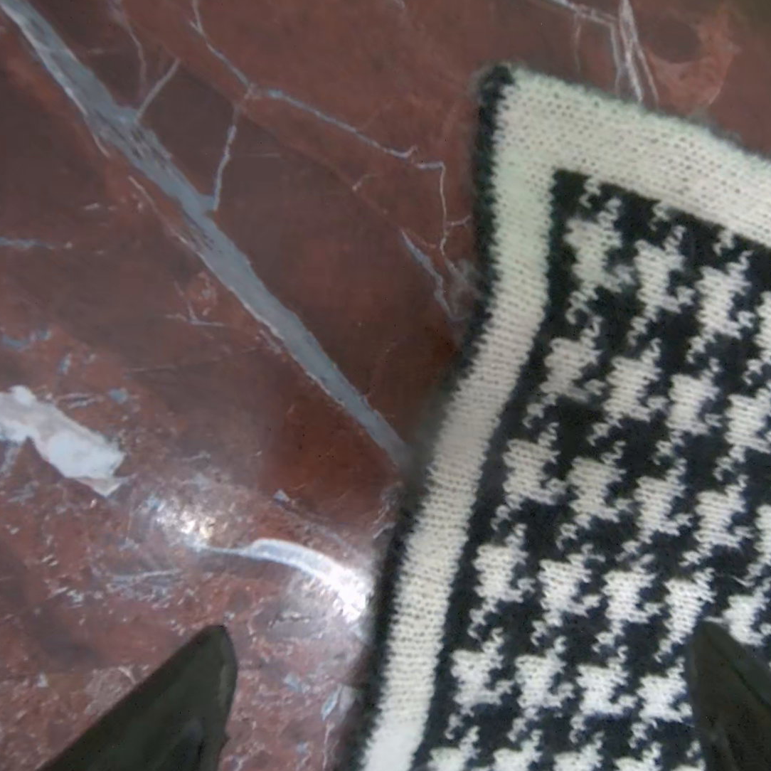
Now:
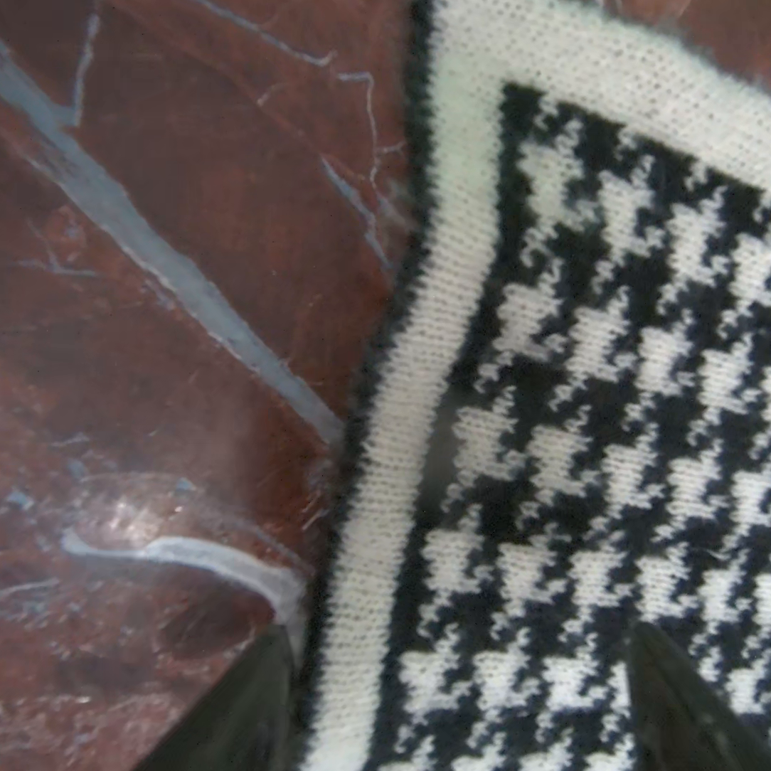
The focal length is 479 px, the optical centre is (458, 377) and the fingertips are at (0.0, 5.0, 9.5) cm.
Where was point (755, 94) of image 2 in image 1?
out of view
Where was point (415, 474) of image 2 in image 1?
[470, 496]
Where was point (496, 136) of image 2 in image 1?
[547, 215]
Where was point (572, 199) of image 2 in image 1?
[611, 265]
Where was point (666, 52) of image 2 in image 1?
[697, 139]
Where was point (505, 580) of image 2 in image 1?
[545, 593]
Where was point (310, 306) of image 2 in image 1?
[387, 352]
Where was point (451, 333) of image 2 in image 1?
[505, 378]
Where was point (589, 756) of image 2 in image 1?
[618, 760]
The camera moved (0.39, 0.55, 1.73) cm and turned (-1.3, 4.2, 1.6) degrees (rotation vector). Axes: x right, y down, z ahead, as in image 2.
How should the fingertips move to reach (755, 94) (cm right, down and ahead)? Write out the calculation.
In image 1: out of view, so can't triangulate
Depth by eye ≈ 10.5 cm
Right of the camera ≈ 6.5 cm
Down from the camera ≈ -5.8 cm
Offset = (right, down, depth) − fingertips = (6.5, -5.8, 10.5) − (0.0, 5.0, 9.5) = (6.5, -10.8, 1.0) cm
Would the fingertips close on that exact spot? no
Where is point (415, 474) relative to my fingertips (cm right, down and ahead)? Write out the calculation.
In image 1: (470, 496)
Lens distortion: small
With the camera's turn undone = (470, 496) rotated by (1.3, -4.2, -1.6) degrees = (438, 485)
Disparity in x = 438 − 415 = 23 px
Pixels from centre = 438 − 458 = -20 px
Depth = (focal length × move right − pixels from centre × move ahead) ÷ disparity = (479 × 0.39 − (-20) × 1.73) ÷ 23 = (186.81 − (-34.6)) ÷ 23 = 221.41 ÷ 23 = 9.6 cm
Right of the camera ≈ -0.9 cm
Down from the camera ≈ 1.8 cm
Offset = (right, down, depth) − fingertips = (-0.9, 1.8, 9.6) − (0.0, 5.0, 9.5) = (-0.9, -3.2, 0.1) cm
Would the fingertips close on that exact spot? no
